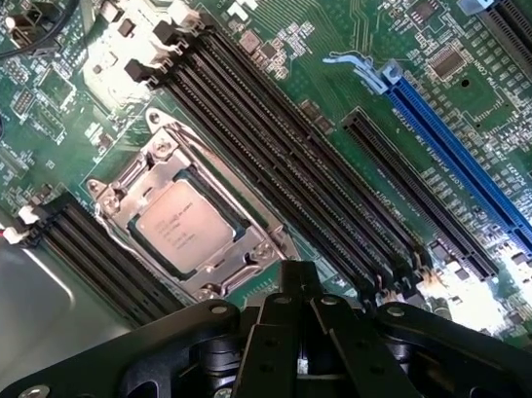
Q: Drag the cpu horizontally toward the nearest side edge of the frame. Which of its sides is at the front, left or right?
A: Left.
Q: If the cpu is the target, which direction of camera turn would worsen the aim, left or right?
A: Right.
